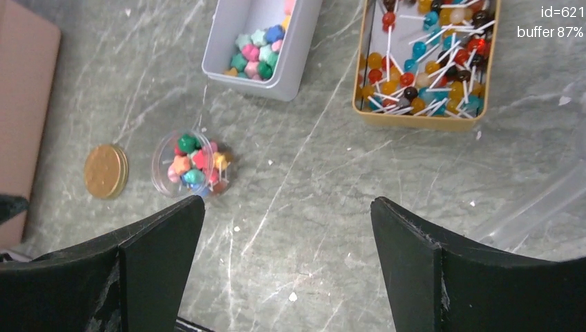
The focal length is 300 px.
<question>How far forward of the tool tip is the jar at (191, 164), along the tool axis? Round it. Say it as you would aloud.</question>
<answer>Fifteen centimetres.</answer>
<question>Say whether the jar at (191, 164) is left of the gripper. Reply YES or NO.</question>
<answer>YES.</answer>
